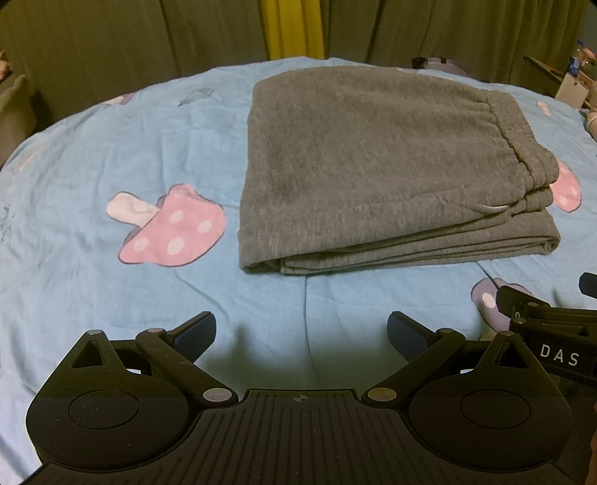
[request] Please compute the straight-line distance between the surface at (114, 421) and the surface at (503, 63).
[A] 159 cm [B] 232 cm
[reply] A
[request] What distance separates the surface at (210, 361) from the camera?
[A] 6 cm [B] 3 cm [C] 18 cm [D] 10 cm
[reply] C
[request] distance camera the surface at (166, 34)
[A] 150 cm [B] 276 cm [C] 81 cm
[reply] C
